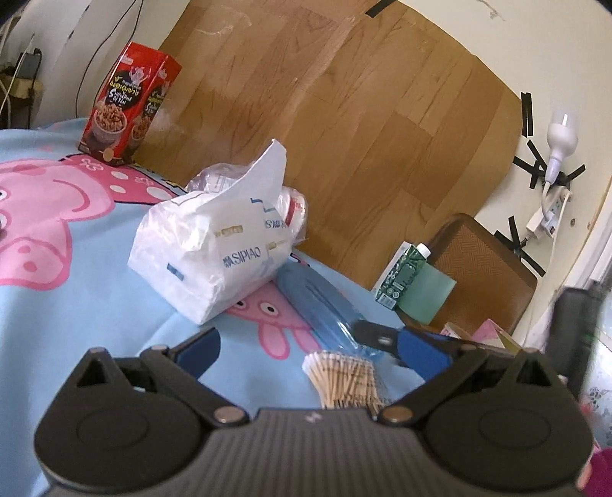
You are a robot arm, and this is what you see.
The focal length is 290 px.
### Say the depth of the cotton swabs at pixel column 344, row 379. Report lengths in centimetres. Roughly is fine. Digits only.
19

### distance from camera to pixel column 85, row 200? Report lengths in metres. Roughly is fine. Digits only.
0.21

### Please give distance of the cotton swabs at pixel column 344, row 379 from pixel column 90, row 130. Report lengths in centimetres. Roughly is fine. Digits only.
47

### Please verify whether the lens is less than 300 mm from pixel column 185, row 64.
No

